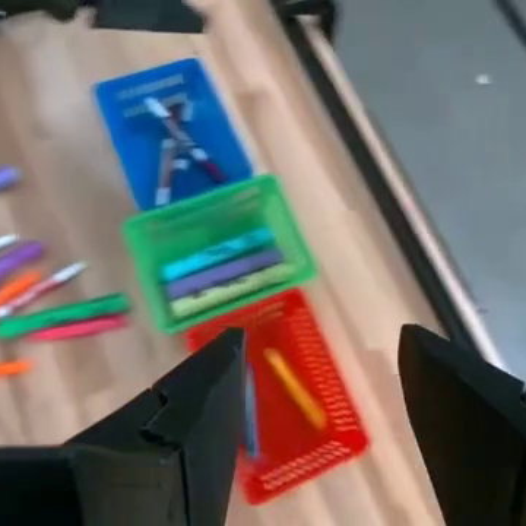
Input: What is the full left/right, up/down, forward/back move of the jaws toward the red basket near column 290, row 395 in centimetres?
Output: left 0.4 centimeters, then down 21.9 centimeters, then forward 28.0 centimeters
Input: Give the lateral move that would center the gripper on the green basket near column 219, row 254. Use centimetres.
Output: left 7.4 centimeters
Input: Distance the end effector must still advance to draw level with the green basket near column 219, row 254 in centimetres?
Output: approx. 34.7 centimeters
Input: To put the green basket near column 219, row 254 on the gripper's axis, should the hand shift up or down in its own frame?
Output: down
